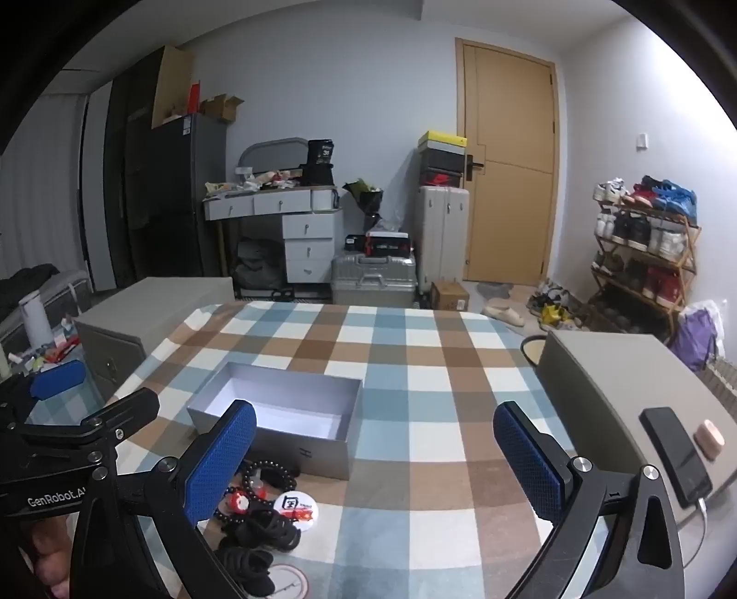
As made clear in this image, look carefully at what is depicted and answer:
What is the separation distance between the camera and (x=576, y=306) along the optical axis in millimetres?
1644

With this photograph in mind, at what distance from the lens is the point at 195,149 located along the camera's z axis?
4.678 ft

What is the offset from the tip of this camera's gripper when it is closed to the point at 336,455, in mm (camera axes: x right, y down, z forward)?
(-38, 87, 110)

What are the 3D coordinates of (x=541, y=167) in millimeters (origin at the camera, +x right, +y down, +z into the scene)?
(1330, -1237, 1777)

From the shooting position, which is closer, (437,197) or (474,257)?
(437,197)

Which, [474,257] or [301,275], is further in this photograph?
[474,257]

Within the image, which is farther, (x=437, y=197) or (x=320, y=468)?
(x=437, y=197)

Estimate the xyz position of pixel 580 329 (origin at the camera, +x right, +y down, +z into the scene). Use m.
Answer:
(1.137, 0.052, 1.291)

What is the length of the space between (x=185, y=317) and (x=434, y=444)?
566 millimetres

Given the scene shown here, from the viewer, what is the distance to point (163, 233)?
1.68 meters

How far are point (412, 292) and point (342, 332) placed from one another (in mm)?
1074

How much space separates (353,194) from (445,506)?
1.94 metres

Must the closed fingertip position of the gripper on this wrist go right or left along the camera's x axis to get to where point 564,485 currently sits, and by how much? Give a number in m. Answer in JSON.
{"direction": "right", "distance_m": 0.050}

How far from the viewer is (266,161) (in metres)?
1.83

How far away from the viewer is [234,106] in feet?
5.36

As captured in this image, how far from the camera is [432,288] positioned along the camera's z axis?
5.489 feet

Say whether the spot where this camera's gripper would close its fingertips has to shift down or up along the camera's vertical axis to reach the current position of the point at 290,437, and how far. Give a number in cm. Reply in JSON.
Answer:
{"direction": "down", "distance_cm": 7.1}

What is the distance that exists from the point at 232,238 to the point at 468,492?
7.671 ft

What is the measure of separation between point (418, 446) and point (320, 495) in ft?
0.41

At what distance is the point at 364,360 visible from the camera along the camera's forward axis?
0.46 metres

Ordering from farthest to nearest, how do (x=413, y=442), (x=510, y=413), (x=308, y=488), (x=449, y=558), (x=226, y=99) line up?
(x=226, y=99) > (x=413, y=442) > (x=308, y=488) > (x=449, y=558) > (x=510, y=413)

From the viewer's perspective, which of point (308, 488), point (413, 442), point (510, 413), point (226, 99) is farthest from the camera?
point (226, 99)

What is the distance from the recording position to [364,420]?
0.34 m

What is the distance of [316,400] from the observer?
1.101 ft

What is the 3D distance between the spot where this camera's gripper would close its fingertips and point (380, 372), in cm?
30.6

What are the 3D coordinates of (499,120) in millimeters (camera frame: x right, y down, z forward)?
(949, -1553, 1651)

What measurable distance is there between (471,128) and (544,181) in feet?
2.41
